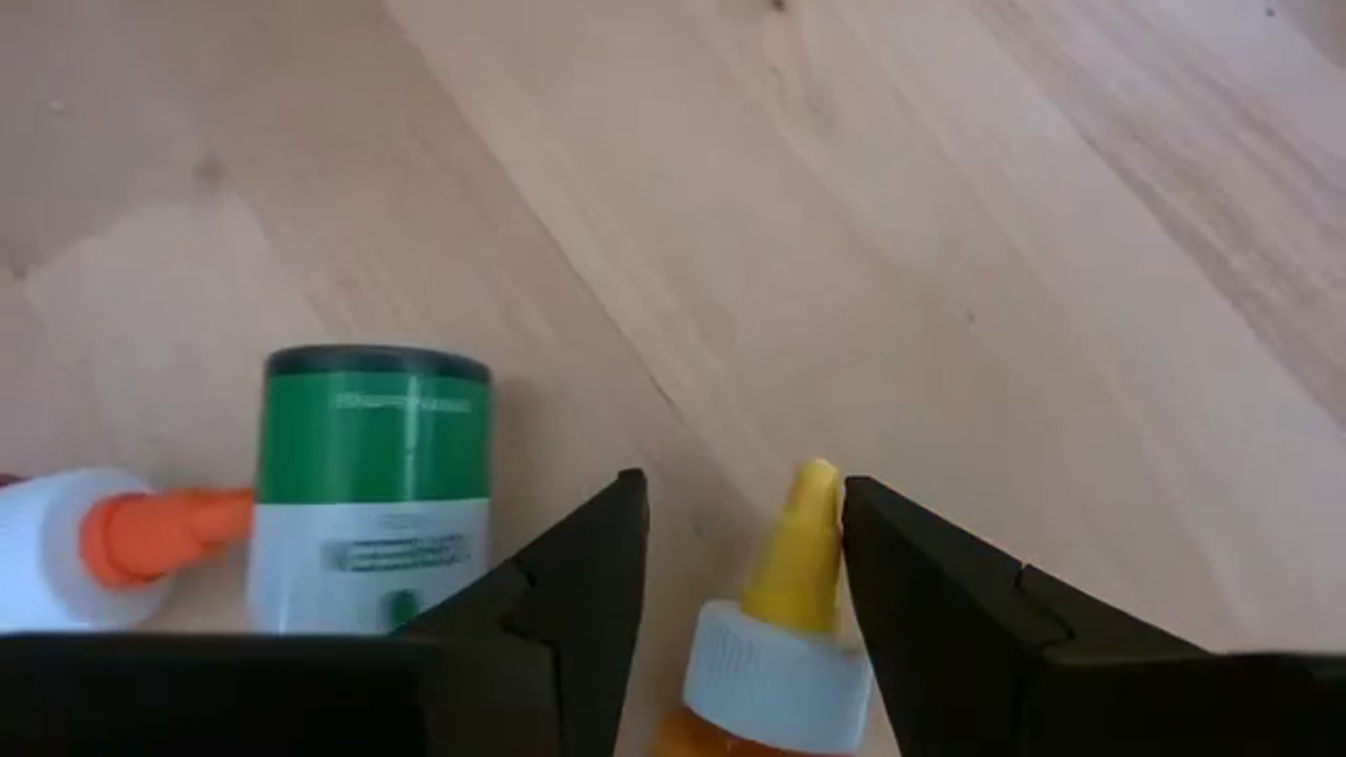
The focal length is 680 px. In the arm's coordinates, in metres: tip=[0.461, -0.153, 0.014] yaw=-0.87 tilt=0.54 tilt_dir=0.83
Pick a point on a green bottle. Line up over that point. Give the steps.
Green bottle: pixel (373, 495)
Going straight down, the gripper lands at: (741, 505)
Offset right in the picture ≈ -0.053 m
Offset up in the picture ≈ 0.001 m
Picture right, in the arm's axes = (cos(yaw), sin(yaw)) = (cos(-0.87), sin(-0.87)) = (0.645, -0.764)
Picture up, in the arm's axes = (-sin(yaw), cos(yaw)) = (0.764, 0.645)
Move = offset right × picture right + offset up × picture up = -0.053 × (0.645, -0.764) + 0.001 × (0.764, 0.645) = (-0.033, 0.041) m
New position = tip + move = (0.461, -0.153) + (-0.033, 0.041) = (0.428, -0.112) m
Length of the move = √((-0.033)² + 0.041²) = 0.053 m
Already lined up (within 0.02 m)? 0.053 ≥ 0.02, so no
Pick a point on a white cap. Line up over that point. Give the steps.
White cap: pixel (777, 657)
Going straight down, the gripper lands at: (741, 505)
Offset right in the picture ≈ 0.005 m
Offset up in the picture ≈ -0.022 m
Picture right, in the arm's axes = (cos(yaw), sin(yaw)) = (cos(-0.87), sin(-0.87)) = (0.645, -0.764)
Picture up, in the arm's axes = (-sin(yaw), cos(yaw)) = (0.764, 0.645)
Move = offset right × picture right + offset up × picture up = 0.005 × (0.645, -0.764) + (-0.022) × (0.764, 0.645) = (-0.014, -0.018) m
New position = tip + move = (0.461, -0.153) + (-0.014, -0.018) = (0.447, -0.171) m
Length of the move = √((-0.014)² + (-0.018)²) = 0.023 m
Already lined up (within 0.02 m)? 0.023 ≥ 0.02, so no
